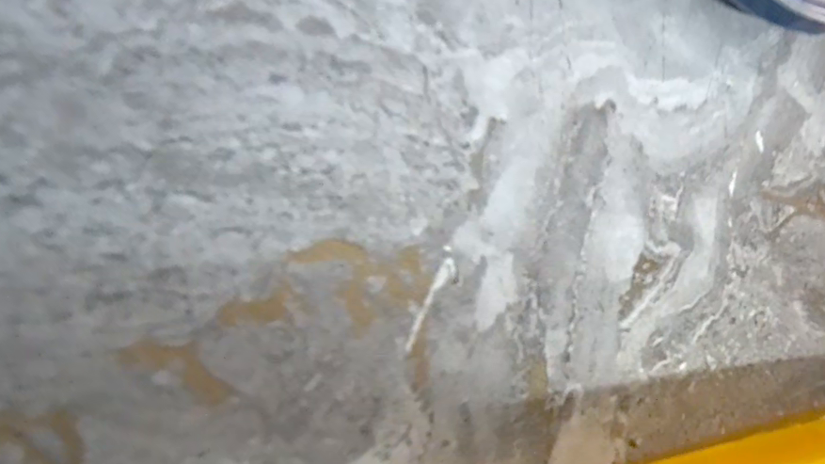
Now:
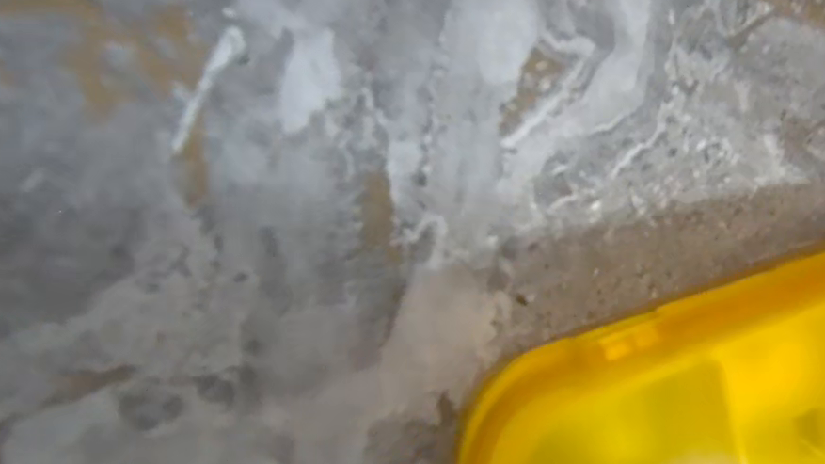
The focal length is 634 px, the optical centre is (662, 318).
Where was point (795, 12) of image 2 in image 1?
[810, 210]
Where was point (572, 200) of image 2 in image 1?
[666, 363]
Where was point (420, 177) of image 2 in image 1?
[566, 355]
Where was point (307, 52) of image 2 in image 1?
[495, 271]
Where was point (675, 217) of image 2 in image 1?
[736, 370]
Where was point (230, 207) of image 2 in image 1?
[441, 390]
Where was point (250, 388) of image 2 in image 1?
out of view
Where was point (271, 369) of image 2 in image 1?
out of view
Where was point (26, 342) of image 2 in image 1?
out of view
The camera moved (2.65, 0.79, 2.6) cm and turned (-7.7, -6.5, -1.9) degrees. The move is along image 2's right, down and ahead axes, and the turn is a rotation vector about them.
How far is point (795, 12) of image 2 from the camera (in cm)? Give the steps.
Same point in image 1: (810, 210)
Lens distortion: small, but non-square pixels can throw off triangulation
Estimated depth ≈ 10.1 cm
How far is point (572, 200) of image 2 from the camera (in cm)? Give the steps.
Same point in image 1: (666, 363)
Lens distortion: small
Without the rotation = (666, 363) rotated by (7.7, 6.5, 1.9) degrees = (738, 279)
Disparity in x = 738 - 572 = 166 px
Pixels from centre = 738 - 662 = 76 px
Depth = (focal length * move right - pixels from centre * move ahead) / disparity = (634 * 2.65 - 76 * 2.6) / 166 = (1680.1 - 197.6) / 166 = 1482.5 / 166 = 8.9 cm
